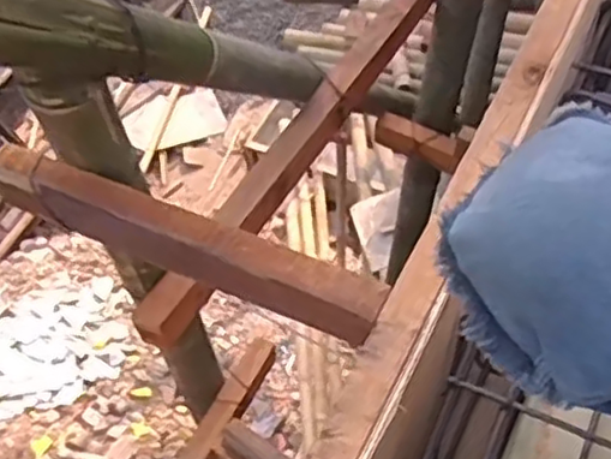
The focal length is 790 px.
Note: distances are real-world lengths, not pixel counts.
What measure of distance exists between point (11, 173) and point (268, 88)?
32.6 cm

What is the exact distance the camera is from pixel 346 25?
2.702 metres

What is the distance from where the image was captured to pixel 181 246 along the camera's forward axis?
697 mm

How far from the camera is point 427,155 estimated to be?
5.044 feet

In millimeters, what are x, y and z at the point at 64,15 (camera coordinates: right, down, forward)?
(-164, -146, 558)

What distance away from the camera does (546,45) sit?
815mm

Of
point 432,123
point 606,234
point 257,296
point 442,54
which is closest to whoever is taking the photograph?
point 606,234

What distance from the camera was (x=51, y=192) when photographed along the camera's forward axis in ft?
2.462

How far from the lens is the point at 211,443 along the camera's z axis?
1216 millimetres

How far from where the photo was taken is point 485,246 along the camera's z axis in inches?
15.32

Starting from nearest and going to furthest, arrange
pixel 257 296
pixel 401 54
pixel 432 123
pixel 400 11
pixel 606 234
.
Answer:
pixel 606 234, pixel 257 296, pixel 400 11, pixel 432 123, pixel 401 54

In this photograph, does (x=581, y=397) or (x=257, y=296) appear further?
(x=257, y=296)

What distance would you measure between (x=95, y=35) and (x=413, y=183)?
1215 millimetres

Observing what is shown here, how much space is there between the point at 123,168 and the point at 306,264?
0.225m

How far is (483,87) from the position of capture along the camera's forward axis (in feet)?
7.631

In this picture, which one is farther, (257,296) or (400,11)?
(400,11)

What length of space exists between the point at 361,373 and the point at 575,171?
0.889 feet

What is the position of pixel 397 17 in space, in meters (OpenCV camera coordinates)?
(0.139, -0.319, 1.198)

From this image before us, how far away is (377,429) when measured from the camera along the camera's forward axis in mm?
567

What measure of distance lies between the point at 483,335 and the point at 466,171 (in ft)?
1.005

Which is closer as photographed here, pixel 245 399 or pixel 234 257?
pixel 234 257

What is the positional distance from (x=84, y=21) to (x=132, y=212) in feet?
0.625

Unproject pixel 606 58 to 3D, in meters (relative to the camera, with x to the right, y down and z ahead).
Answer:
(0.545, -0.310, 1.417)
